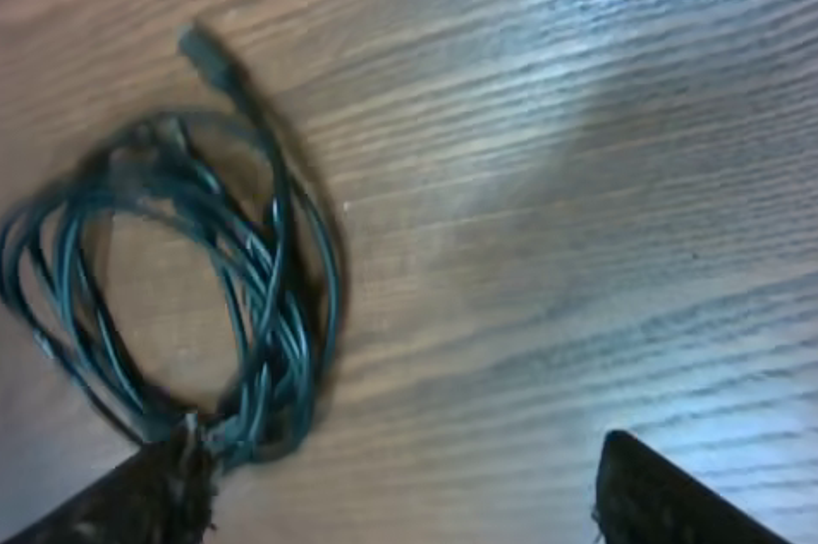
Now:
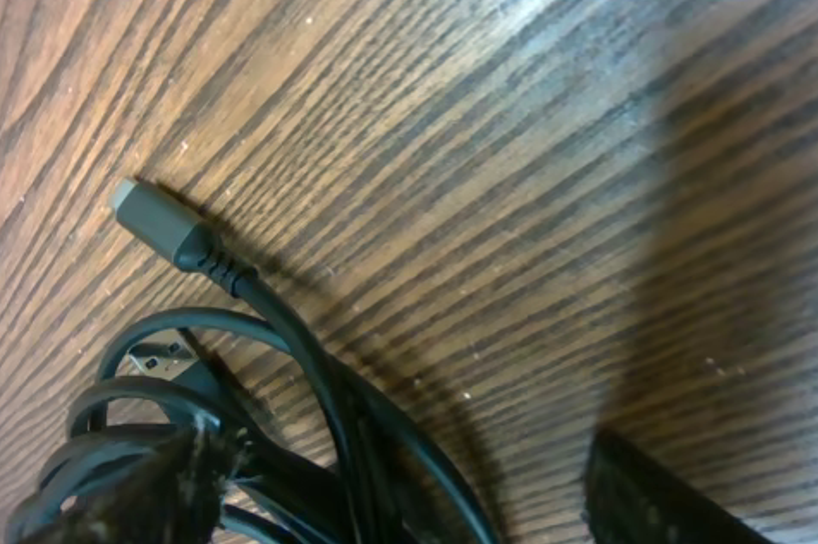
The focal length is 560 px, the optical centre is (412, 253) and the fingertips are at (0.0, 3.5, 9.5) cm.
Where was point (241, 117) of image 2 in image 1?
[276, 12]
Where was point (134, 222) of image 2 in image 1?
[191, 51]
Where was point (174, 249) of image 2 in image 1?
[213, 75]
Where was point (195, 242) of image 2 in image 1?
[226, 75]
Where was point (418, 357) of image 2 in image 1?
[328, 178]
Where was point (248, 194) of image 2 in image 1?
[263, 57]
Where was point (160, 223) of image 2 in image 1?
[207, 57]
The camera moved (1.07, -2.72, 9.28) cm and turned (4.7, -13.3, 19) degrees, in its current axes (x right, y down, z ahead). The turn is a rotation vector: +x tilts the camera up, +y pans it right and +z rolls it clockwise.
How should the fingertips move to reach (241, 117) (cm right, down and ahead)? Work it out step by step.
In image 1: (276, 12)
Lens distortion: small
With the camera's turn undone = (276, 12) rotated by (-4.7, 13.3, -19) degrees = (350, 105)
Shift in x = 350 - 241 = 109 px
Pixels from centre = 350 - 412 = -62 px
Depth = (focal length × move right - pixels from centre × move ahead) / shift = (560 × 1.07 - (-62) × 9.28) / 109 = (599.2 - (-575.36)) / 109 = 1174.56 / 109 = 10.8 cm
Right of the camera = (x - centre x) × depth / focal length = (241 - 412) × 10.8 / 560 = -3.3 cm
Down from the camera = (y - centre y) × depth / focal length = (117 - 253) × 10.8 / 560 = -2.6 cm
Offset = (right, down, depth) - fingertips = (-3.3, -2.6, 10.8) - (0.0, 3.5, 9.5) = (-3.3, -6.1, 1.3) cm
Between the fingers? no
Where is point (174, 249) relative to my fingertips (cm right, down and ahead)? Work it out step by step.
In image 1: (213, 75)
Lens distortion: small
With the camera's turn undone = (213, 75) rotated by (-4.7, 13.3, -19) degrees = (315, 181)
Shift in x = 315 - 174 = 141 px
Pixels from centre = 315 - 412 = -97 px
Depth = (focal length × move right - pixels from centre × move ahead) / shift = (560 × 1.07 - (-97) × 9.28) / 141 = (599.2 - (-900.16)) / 141 = 1499.36 / 141 = 10.6 cm
Right of the camera = (x - centre x) × depth / focal length = (174 - 412) × 10.6 / 560 = -4.5 cm
Down from the camera = (y - centre y) × depth / focal length = (249 - 253) × 10.6 / 560 = -0.1 cm
Offset = (right, down, depth) - fingertips = (-4.5, -0.1, 10.6) - (0.0, 3.5, 9.5) = (-4.5, -3.6, 1.1) cm
Between the fingers? no
